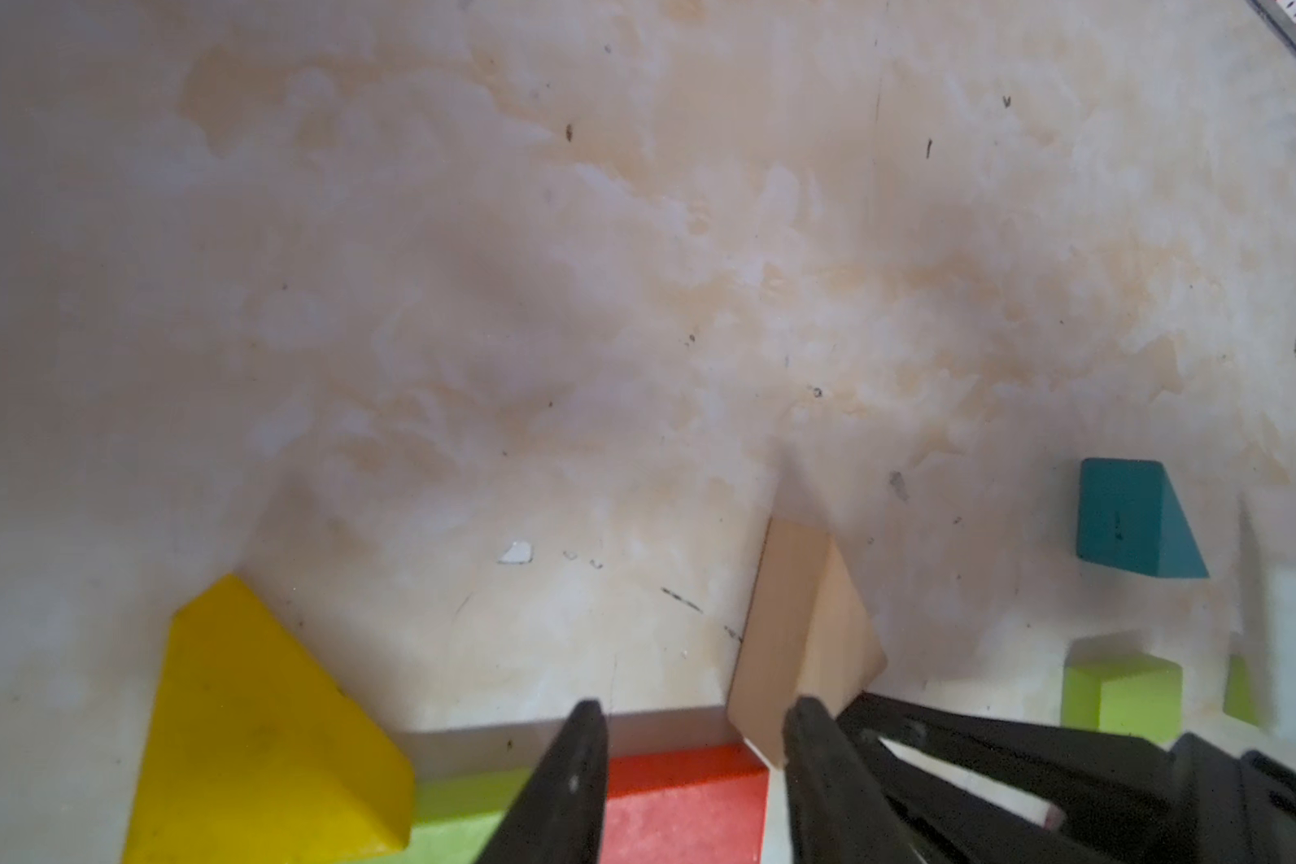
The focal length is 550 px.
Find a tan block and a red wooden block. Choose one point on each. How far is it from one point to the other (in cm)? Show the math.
Tan block: pixel (812, 652), depth ≈ 14.2 cm
Red wooden block: pixel (687, 800), depth ≈ 14.1 cm
Difference across the image ≈ 4.8 cm
Depth difference = 14.2 - 14.1 = 0.1 cm
Straight-line distance = √(difference across the image² + depth difference²) = √(4.8² + 0.1²) = 4.8 cm
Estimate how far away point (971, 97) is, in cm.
20.4
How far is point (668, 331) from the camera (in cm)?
15.5
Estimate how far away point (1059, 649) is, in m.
0.23
